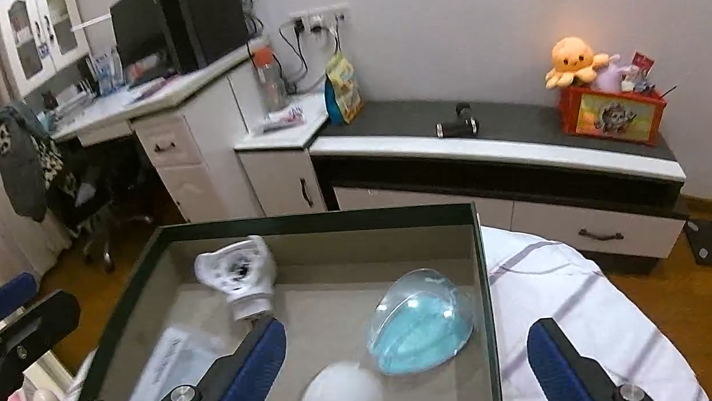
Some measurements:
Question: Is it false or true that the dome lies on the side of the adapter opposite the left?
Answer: true

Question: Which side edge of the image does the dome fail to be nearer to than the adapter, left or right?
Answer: left

